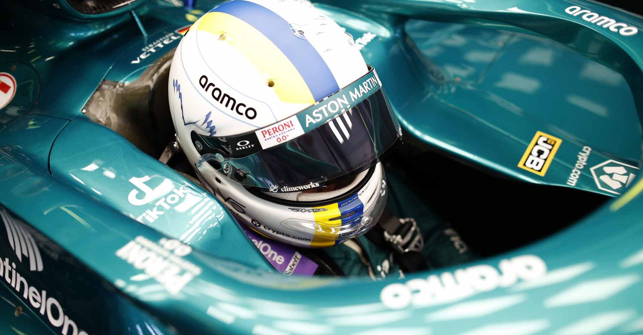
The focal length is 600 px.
Q: open gripper how much for the harness buckle (cm)?
A: 6.3
Q: Which is farther out, the harness buckle or the helmet visor @ (305, 148)?
A: harness buckle
